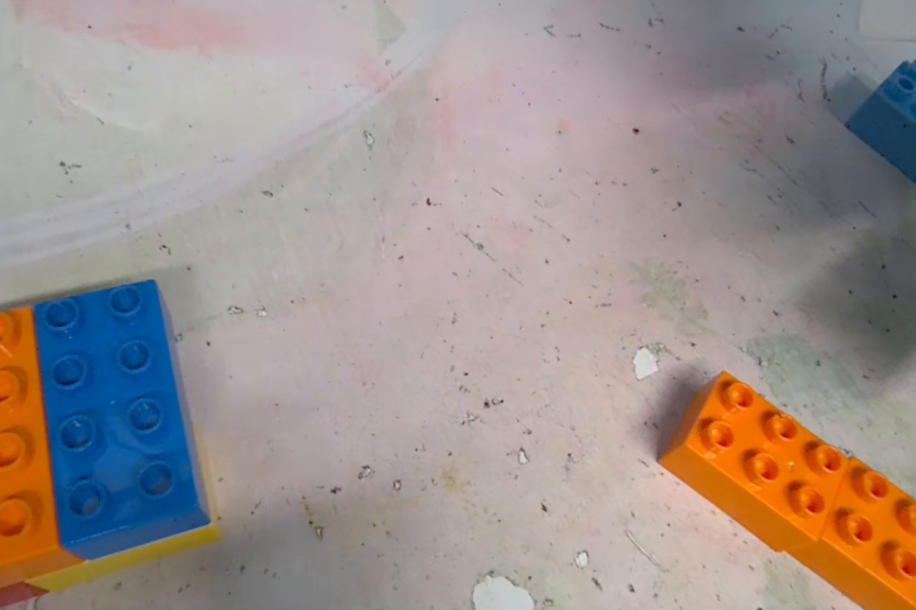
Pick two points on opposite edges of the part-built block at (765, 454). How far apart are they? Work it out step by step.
Real span ≈ 3.5 cm
Edge pixels: (724, 512), (791, 418)
Apparent span = √((791 - 724)² + (512 - 418)²) = 115 px
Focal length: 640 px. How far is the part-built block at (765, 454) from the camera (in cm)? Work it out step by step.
Distance = focal length × real span / apparent span = 640 × 3.5 / 115 = 19.5 cm
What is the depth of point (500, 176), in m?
0.257
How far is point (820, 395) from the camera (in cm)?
23.7
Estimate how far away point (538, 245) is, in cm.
24.6
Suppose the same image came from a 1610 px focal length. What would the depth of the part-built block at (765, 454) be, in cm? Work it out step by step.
Distance = focal length × real span / apparent span = 1610 × 3.5 / 115 = 49.0 cm
